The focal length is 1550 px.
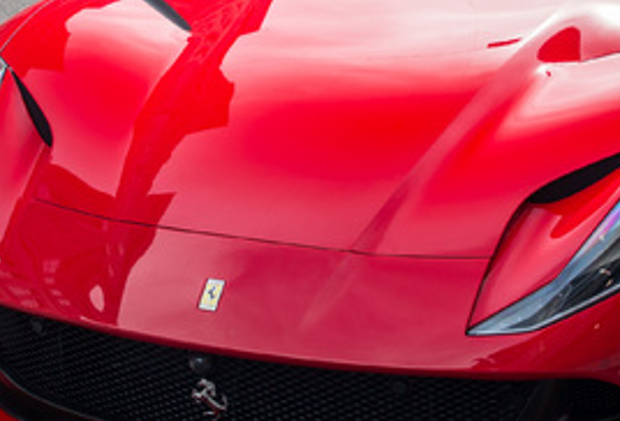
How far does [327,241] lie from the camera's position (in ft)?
9.55

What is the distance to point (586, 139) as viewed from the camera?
3.04m

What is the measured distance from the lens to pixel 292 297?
9.30 feet

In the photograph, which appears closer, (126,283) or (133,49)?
(126,283)

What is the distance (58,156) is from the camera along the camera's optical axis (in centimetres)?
324

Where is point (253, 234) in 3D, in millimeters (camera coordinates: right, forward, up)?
(-107, 2954, -46)

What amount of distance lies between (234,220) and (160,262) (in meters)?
0.16

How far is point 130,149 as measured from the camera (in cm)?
320

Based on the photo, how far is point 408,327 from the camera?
2769 mm

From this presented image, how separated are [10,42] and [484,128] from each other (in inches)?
49.4

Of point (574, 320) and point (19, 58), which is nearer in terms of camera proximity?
point (574, 320)

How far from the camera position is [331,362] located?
2.75m

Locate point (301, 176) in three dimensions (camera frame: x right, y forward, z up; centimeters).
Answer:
(-2, 304, 7)

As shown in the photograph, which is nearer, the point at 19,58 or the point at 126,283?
the point at 126,283

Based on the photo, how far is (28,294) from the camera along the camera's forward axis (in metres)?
3.01

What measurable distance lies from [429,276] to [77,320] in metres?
0.67

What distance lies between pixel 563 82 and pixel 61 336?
1158mm

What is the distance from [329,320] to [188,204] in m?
0.43

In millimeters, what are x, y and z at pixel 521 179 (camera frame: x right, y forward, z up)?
(405, 2963, 60)

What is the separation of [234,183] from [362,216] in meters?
0.28

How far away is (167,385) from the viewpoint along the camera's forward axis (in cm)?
293
